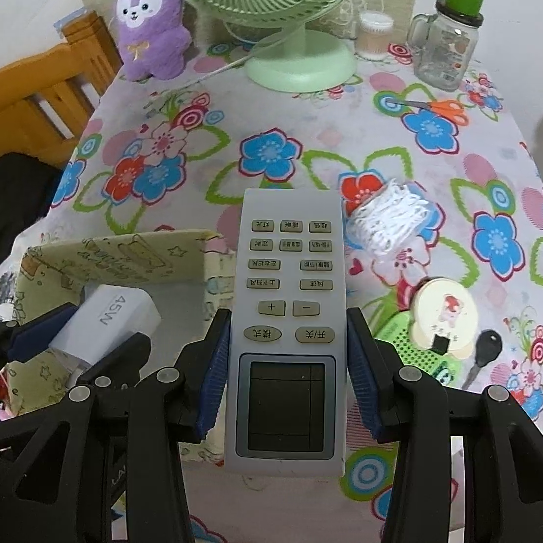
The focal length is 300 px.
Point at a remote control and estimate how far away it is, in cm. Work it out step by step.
Pixel: (286, 362)
Opposite edges: (230, 330), (345, 334)
Apparent span = √((345 - 230)² + (334 - 330)²) = 115 px
Actual span ≈ 4.2 cm
Distance from the camera = focal length × actual span / apparent span = 300 × 4.2 / 115 = 11.0 cm
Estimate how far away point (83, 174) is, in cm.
35.8
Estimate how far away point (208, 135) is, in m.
0.36
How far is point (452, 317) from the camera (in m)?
0.24
